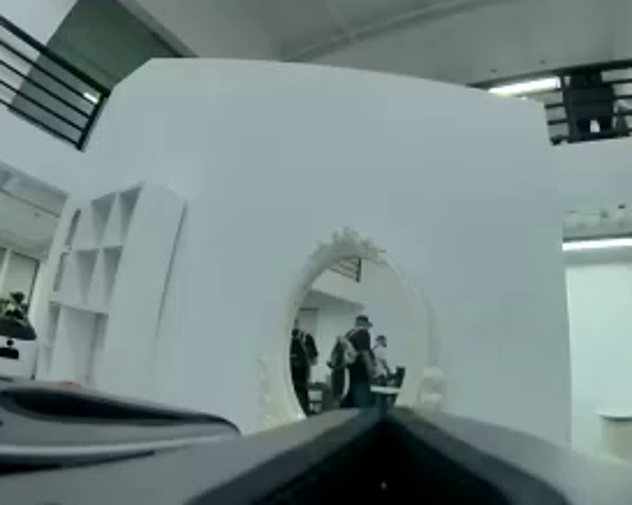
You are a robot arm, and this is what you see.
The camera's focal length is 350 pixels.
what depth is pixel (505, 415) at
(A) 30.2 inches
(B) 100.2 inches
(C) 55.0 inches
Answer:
A
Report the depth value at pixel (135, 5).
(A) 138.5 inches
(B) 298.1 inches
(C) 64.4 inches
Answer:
A
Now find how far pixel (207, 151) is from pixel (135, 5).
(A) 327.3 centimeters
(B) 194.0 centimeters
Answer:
A
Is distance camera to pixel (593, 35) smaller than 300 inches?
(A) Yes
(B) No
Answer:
A
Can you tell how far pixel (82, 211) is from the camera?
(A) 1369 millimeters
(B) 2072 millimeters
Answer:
B
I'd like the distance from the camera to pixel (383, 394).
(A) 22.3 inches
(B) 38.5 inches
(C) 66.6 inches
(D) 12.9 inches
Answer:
B
